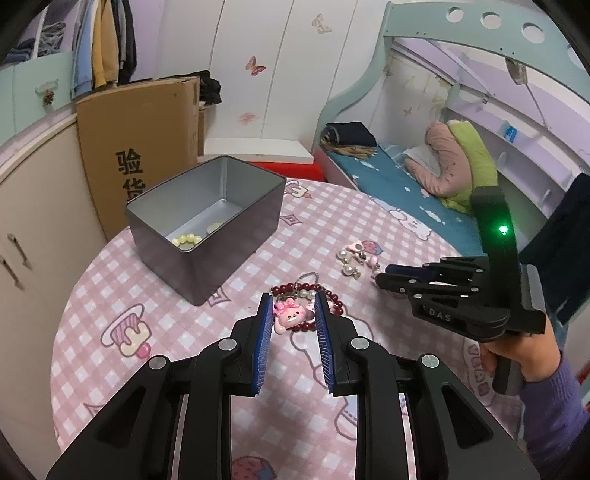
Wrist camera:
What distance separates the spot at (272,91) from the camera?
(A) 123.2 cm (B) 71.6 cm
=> (A)
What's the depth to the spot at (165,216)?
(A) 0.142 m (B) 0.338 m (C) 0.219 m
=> (C)
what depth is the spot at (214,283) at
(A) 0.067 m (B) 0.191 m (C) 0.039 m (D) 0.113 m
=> (B)
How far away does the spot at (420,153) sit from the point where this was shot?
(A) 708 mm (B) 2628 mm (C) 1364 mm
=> (C)
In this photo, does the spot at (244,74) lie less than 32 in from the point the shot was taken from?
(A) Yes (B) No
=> (B)
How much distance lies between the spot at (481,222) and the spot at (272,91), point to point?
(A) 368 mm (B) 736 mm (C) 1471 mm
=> (C)
